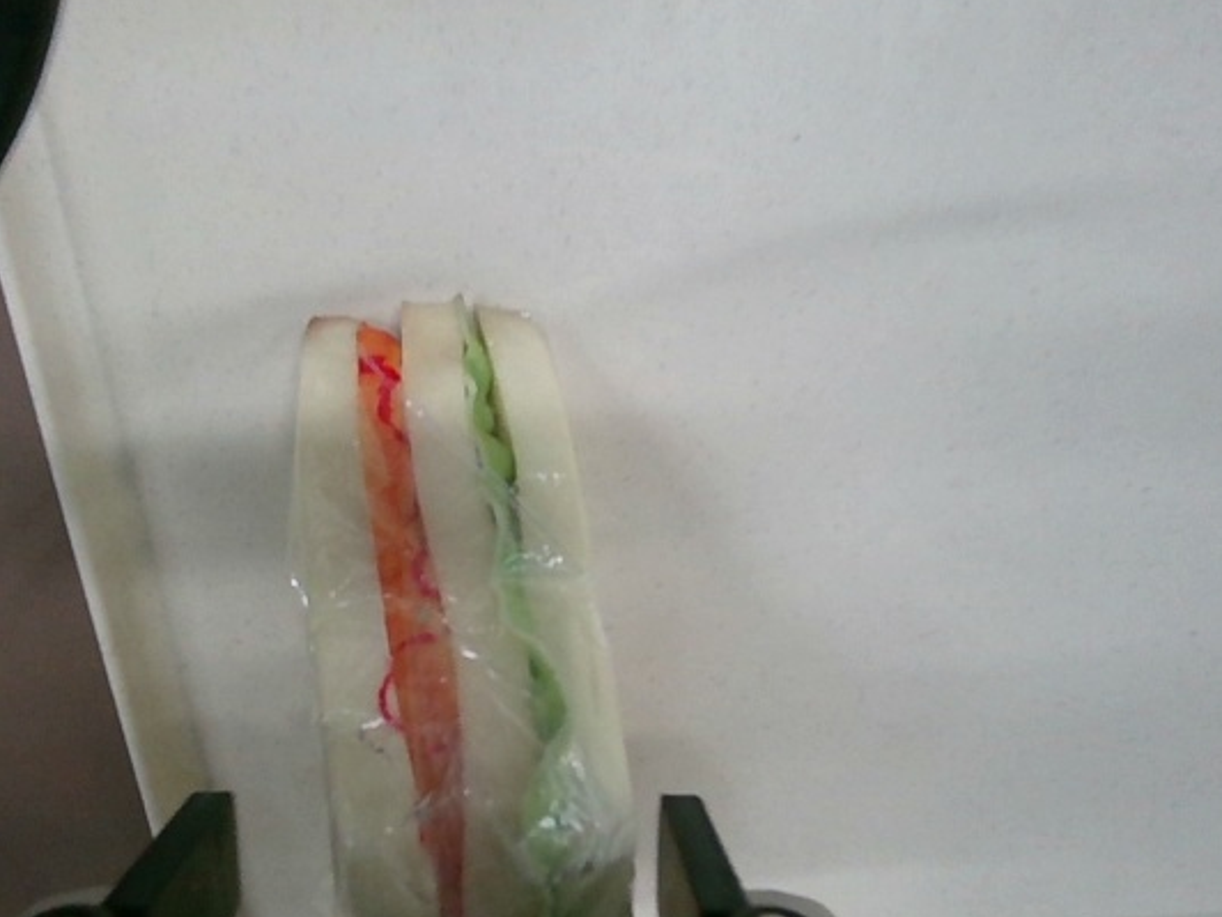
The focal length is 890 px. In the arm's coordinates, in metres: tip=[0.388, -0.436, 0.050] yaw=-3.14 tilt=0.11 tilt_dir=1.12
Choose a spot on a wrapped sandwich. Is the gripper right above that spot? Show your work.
Wrapped sandwich: pixel (455, 711)
Where the gripper would land: (452, 821)
Gap right in the image ≈ 0.003 m
Gap up in the image ≈ 0.027 m
Image right, in the arm's axes = (cos(yaw), sin(yaw)) = (cos(-3.14), sin(-3.14)) = (-1.000, -0.002)
Image up, in the arm's axes = (-sin(yaw), cos(yaw)) = (0.002, -1.000)
Move = gap right × image right + gap up × image up = 0.003 × (-1.000, -0.002) + 0.027 × (0.002, -1.000) = (-0.003, -0.027) m
New position = tip + move = (0.388, -0.436) + (-0.003, -0.027) = (0.385, -0.463) m
Length of the move = √((-0.003)² + (-0.027)²) = 0.027 m
Lined up (within 0.02 m)? 0.027 ≥ 0.02, so no
